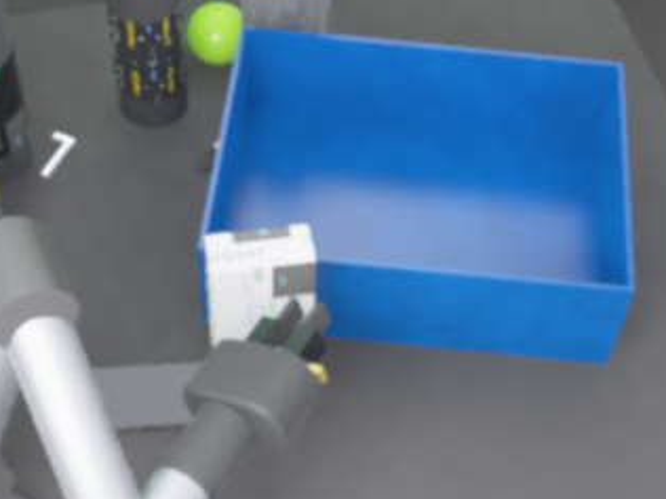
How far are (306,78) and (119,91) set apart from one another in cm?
20.5

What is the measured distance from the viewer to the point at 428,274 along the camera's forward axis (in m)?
1.215

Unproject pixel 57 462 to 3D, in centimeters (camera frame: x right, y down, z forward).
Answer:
(-18.9, 14.6, 90.9)

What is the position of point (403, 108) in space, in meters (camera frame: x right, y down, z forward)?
(0.078, -0.155, 1.468)

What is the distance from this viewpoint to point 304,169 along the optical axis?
4.725 feet

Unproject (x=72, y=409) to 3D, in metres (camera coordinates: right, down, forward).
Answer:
(-0.177, 0.109, 0.899)

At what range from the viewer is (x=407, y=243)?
4.533ft

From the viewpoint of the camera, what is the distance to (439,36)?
1.584 meters

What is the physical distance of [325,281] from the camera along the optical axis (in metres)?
1.237

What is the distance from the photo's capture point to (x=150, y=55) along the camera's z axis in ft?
4.562

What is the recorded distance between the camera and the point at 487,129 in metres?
1.481

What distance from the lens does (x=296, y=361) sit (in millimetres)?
1010

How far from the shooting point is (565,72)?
1405 mm
